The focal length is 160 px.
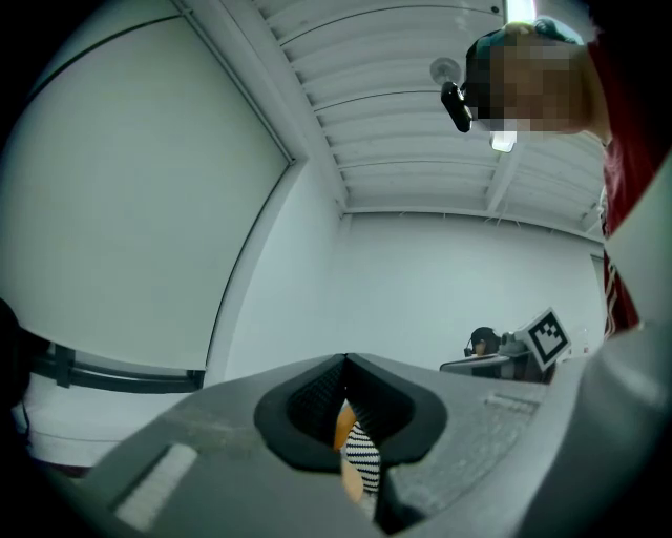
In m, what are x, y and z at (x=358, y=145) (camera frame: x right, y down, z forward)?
(0.222, -1.386, 1.479)

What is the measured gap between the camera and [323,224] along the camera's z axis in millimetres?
1836

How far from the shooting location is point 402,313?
1.594m

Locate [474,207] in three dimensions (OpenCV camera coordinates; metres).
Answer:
(1.708, -0.800, 1.562)

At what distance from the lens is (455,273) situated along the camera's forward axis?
1.567 metres

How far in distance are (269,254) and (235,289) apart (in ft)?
1.147

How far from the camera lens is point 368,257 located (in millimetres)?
1965

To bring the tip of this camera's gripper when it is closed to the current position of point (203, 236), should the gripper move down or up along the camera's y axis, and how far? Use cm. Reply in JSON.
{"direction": "up", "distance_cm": 27.1}

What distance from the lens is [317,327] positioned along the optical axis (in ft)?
5.945

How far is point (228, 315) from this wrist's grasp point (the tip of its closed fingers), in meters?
1.150

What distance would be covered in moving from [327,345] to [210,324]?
1.200 m

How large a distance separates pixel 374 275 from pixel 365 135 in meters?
1.577

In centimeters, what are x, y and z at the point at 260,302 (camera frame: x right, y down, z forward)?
(-56.1, 22.7, 107.1)

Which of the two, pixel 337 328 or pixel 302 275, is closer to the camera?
pixel 302 275

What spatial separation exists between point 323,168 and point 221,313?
1765 mm

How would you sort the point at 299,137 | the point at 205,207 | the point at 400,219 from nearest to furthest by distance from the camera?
the point at 205,207, the point at 299,137, the point at 400,219

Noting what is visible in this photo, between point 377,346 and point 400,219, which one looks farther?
point 400,219

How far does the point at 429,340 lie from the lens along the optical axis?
4.603 feet

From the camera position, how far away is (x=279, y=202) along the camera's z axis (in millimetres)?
1237

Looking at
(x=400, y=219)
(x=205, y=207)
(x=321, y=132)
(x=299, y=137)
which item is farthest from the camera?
(x=400, y=219)

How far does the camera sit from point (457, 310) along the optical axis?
1.422 meters

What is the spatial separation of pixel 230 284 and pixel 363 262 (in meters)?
1.460

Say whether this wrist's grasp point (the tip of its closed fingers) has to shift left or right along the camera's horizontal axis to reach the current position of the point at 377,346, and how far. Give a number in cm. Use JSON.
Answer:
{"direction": "right", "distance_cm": 39.9}

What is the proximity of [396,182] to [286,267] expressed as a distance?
1.682 metres

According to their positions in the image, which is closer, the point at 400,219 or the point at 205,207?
the point at 205,207

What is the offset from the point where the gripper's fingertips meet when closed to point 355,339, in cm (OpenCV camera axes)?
(17.6, 69.7, 152.4)

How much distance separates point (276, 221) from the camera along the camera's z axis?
1.160 metres
